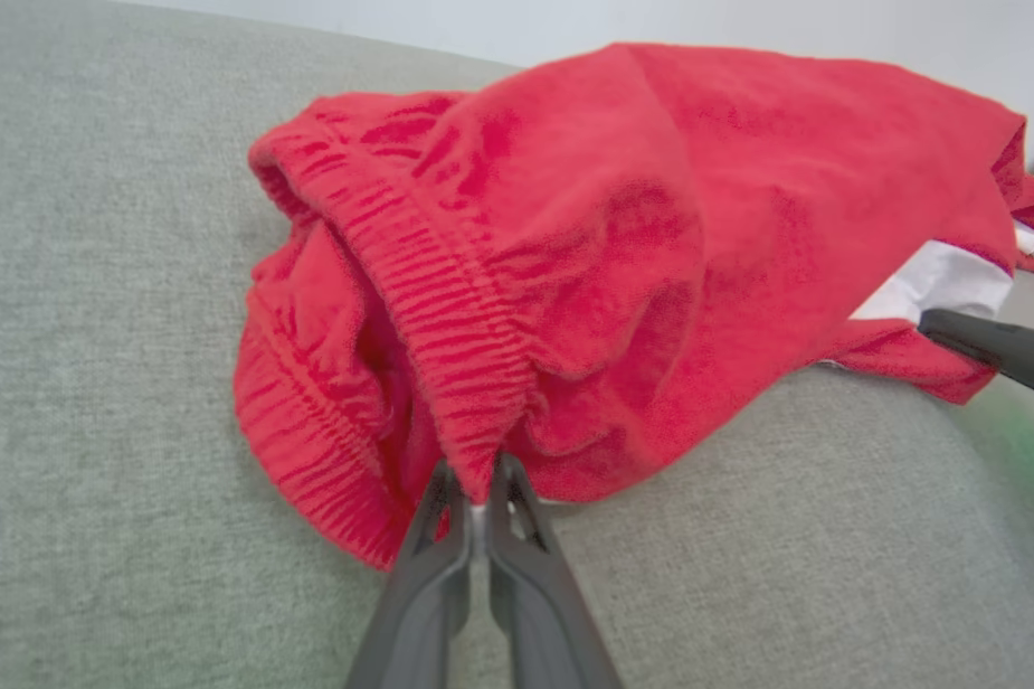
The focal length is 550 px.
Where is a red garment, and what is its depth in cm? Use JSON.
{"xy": [596, 242], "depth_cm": 10.0}
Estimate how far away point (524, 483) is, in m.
0.09
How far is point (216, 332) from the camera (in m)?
0.12
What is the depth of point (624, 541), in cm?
12.4
